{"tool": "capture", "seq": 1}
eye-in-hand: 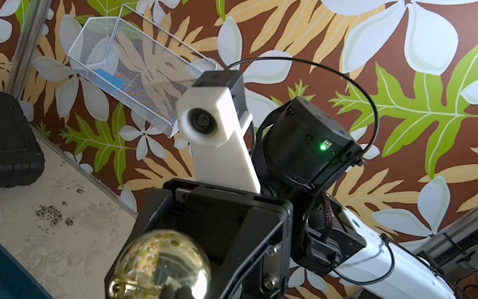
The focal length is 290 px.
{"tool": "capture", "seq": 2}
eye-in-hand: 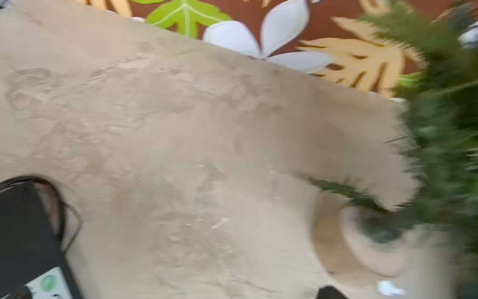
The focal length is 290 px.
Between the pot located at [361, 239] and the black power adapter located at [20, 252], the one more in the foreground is the black power adapter.
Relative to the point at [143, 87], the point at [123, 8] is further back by 0.072 m.
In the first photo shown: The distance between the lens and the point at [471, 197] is 0.672 m.
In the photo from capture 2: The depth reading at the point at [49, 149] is 0.282 m.
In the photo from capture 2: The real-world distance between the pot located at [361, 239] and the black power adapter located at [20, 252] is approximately 0.316 m.
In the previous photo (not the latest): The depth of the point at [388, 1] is 0.567 m.
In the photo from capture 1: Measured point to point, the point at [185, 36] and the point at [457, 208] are 0.643 m apart.
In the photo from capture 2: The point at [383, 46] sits 0.535 m from the camera.
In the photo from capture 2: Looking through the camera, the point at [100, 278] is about 0.242 m away.
